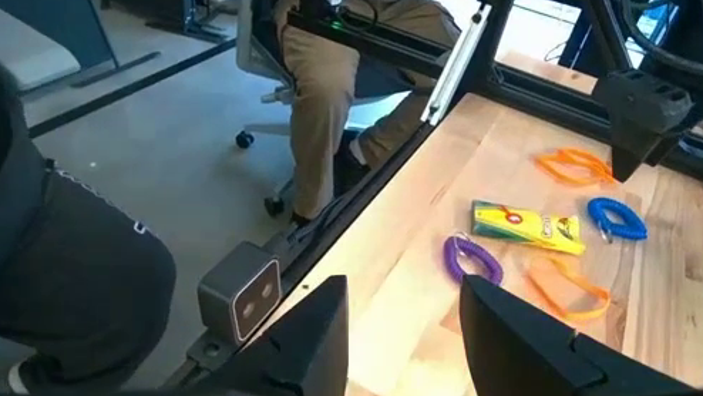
What's the depth to the spot at pixel 611,230? Spell it out.
forty-two centimetres

How much distance separates the camera from the spot at pixel 447,24? Spell it out.
one hundred twenty-eight centimetres

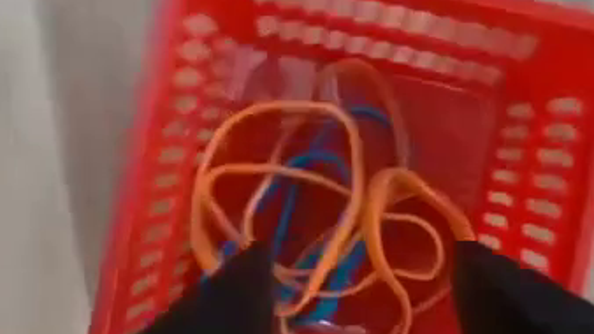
What's the depth to the spot at pixel 296,64? Spell it out.
eighteen centimetres

How much distance separates the camera from the spot at pixel 204,159? Spell it out.
seventeen centimetres

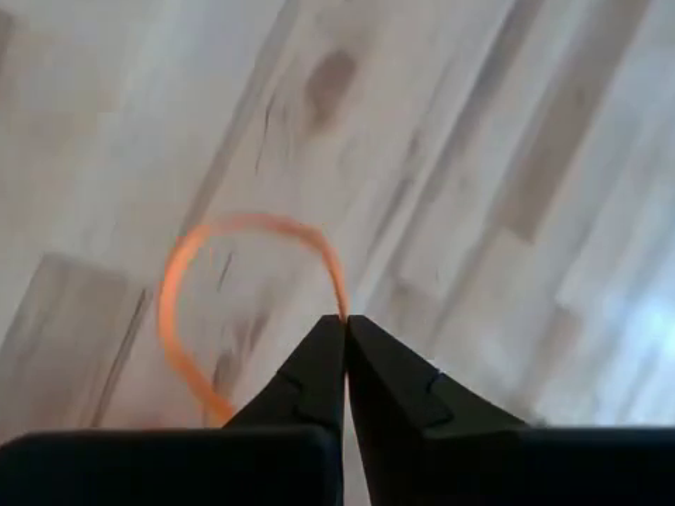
What's the depth to the spot at pixel 180,131? Spell it out.
sixteen centimetres

How much distance separates the camera from the spot at pixel 304,288? Spell it out.
twenty centimetres

